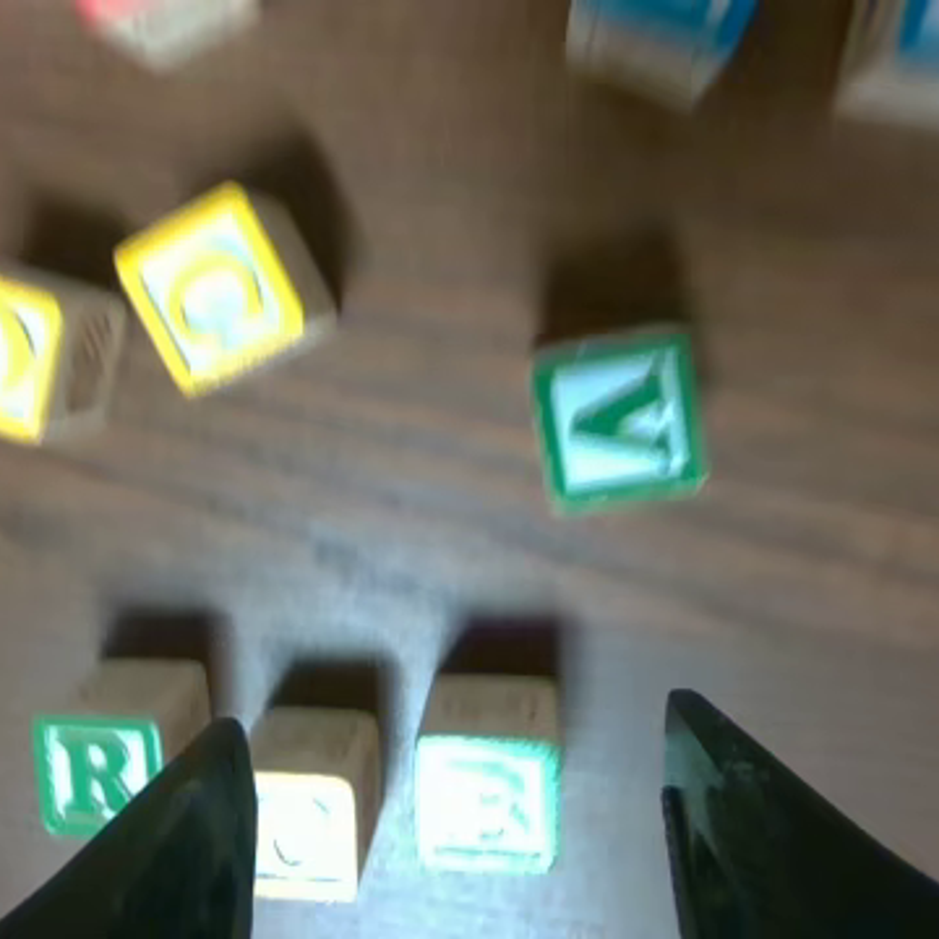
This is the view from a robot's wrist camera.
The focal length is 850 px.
Q1. After swapping the yellow cube @ <223, 283> with the green block @ <616, 402>, is the yellow cube @ <223, 283> on the left or right side of the green block @ <616, 402>, as seen by the camera?
A1. right

Q2. Poking the yellow cube @ <223, 283> so it drifts toward the green block @ <616, 402>: right or left side, as the camera sees it?
A2. left

